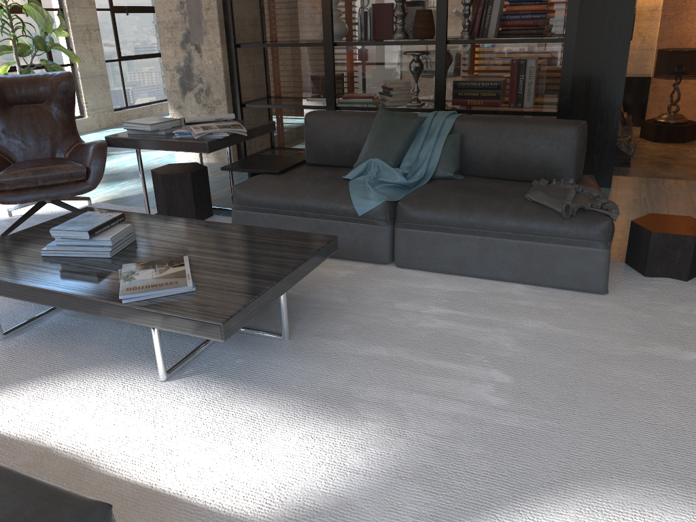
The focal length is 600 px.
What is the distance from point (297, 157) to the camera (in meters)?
3.94

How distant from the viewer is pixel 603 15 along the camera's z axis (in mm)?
4074

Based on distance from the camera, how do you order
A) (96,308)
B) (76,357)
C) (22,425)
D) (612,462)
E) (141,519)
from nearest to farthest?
1. (141,519)
2. (612,462)
3. (22,425)
4. (96,308)
5. (76,357)

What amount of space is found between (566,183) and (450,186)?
1.90ft

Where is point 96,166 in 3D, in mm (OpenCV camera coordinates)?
(-1564, -590, 3754)

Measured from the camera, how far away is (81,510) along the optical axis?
1149 mm

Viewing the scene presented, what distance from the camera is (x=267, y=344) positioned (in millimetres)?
2423

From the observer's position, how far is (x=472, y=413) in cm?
197

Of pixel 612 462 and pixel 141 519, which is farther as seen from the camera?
pixel 612 462

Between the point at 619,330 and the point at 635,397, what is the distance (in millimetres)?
486

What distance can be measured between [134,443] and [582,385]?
1.50 metres

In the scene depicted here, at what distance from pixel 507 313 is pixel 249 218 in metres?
1.57

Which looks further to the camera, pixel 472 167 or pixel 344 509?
pixel 472 167

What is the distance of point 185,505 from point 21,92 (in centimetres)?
355

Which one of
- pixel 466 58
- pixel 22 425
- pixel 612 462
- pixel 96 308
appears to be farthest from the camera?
pixel 466 58

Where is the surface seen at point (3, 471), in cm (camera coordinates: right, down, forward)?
(-73, 45, 128)

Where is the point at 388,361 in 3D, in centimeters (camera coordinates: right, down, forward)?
(15, 38, 229)

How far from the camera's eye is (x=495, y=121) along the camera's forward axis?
3.29 metres

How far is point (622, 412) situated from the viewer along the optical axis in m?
1.95

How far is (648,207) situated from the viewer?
3981 mm

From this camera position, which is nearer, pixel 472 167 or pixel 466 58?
pixel 472 167

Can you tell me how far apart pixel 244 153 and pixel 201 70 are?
32.0 inches

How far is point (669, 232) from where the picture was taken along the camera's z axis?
283 centimetres
